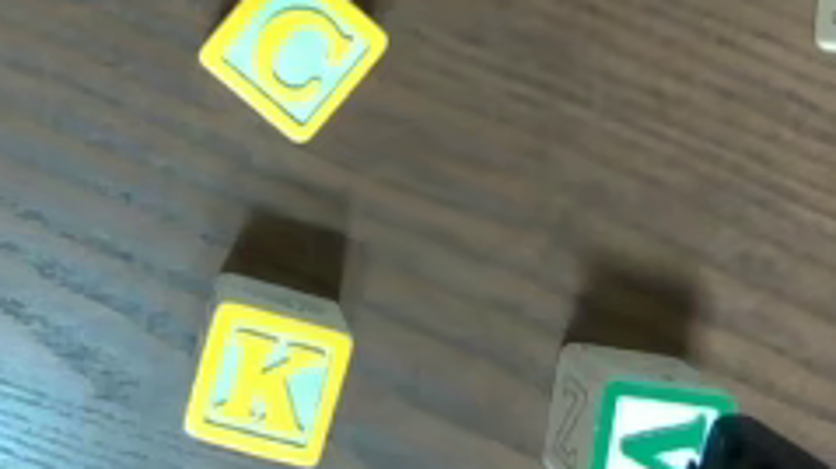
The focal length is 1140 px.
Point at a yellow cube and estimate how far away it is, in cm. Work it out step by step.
Position in the image: (295, 47)
Endpoints: (239, 1), (348, 95)
Size in pixels = sqrt((348 - 239)^2 + (95 - 1)^2) = 144 px
Real size: about 3.0 cm
Depth = focal length * real size / size in pixels = 1140 * 3.0 / 144 = 23.8 cm
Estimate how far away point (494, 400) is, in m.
0.275
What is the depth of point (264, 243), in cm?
27.1
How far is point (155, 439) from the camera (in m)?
0.271
